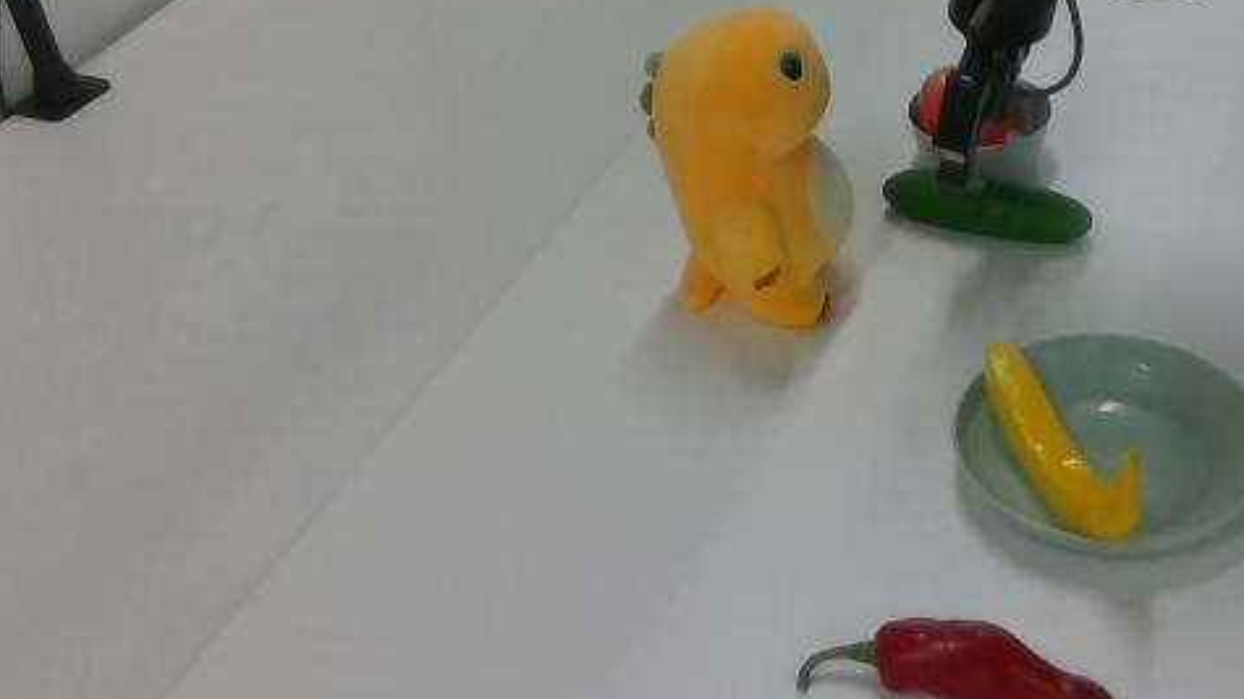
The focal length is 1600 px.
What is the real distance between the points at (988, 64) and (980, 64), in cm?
0.7
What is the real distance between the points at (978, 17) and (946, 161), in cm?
11.3
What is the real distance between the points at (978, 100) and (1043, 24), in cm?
7.0
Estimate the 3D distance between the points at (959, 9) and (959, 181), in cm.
13.1
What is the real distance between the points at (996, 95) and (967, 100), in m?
0.041
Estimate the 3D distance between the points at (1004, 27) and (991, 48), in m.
0.020
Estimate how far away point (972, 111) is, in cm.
110.3
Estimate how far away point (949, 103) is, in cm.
110.7
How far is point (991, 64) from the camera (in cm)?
111.3
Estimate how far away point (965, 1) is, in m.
1.098
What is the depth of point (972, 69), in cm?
110.9
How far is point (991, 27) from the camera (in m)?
1.096
